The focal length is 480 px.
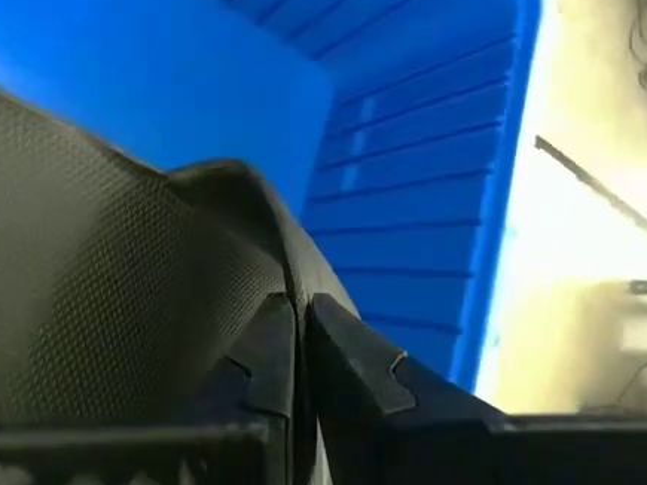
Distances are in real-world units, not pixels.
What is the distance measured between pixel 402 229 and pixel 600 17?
9.311ft

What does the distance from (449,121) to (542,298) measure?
205.6 centimetres

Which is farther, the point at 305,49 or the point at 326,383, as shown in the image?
the point at 305,49

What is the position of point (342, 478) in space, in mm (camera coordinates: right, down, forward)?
(3, 38, 80)

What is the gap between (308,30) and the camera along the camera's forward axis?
0.416m

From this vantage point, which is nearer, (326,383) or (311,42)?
(326,383)

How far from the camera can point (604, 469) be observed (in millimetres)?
39

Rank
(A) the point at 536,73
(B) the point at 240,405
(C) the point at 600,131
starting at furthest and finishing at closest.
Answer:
(C) the point at 600,131 > (A) the point at 536,73 > (B) the point at 240,405

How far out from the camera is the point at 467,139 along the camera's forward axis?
33.0 centimetres

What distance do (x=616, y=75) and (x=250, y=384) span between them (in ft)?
10.217

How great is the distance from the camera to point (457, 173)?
0.326 meters

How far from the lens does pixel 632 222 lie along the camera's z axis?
268.7cm

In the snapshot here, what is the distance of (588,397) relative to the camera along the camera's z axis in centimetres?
237.1

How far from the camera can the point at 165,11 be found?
1.249ft

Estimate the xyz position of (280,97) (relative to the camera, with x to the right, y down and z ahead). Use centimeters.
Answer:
(-4.0, -13.3, 44.2)

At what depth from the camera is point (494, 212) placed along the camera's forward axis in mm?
299

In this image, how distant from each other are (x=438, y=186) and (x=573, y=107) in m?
2.414

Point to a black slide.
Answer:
(14, 249)
